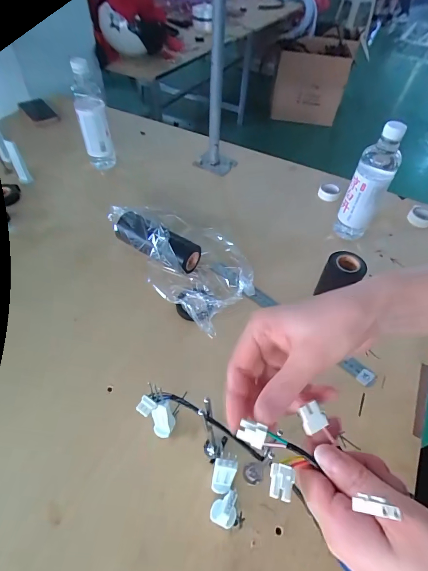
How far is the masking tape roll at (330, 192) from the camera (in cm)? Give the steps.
Edges: (317, 192), (340, 192)
Physical size ≈ 5.4 cm
Apparent size = 340 - 317 = 23 px
Focal length ≈ 330 px
Depth = focal length * physical size / apparent size = 330 * 5.4 / 23 = 77.5 cm
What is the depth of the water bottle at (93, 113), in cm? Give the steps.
Edges: (79, 57), (103, 170)
Physical size ≈ 26.9 cm
Apparent size = sqrt((103 - 79)^2 + (170 - 57)^2) = 116 px
Depth = focal length * physical size / apparent size = 330 * 26.9 / 116 = 76.5 cm
